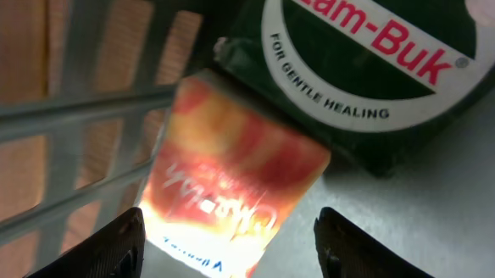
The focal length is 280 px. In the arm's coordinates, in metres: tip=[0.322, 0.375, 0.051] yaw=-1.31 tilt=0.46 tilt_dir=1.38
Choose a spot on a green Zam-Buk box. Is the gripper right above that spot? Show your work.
Green Zam-Buk box: at (364, 48)
Where the gripper would land: (225, 223)
Error right in the image ≈ 0.036 m
Error up in the image ≈ 0.059 m
Image right, in the arm's axes = (cos(yaw), sin(yaw)) = (cos(-1.31), sin(-1.31)) = (0.258, -0.966)
Image up, in the arm's axes = (-sin(yaw), cos(yaw)) = (0.966, 0.258)
Move = error right × image right + error up × image up = 0.036 × (0.258, -0.966) + 0.059 × (0.966, 0.258) = (0.066, -0.020) m
New position = tip + move = (0.322, 0.375) + (0.066, -0.020) = (0.388, 0.355) m
Length of the move = √(0.066² + (-0.020)²) = 0.069 m
Lined up (within 0.02 m)? 0.069 ≥ 0.02, so no
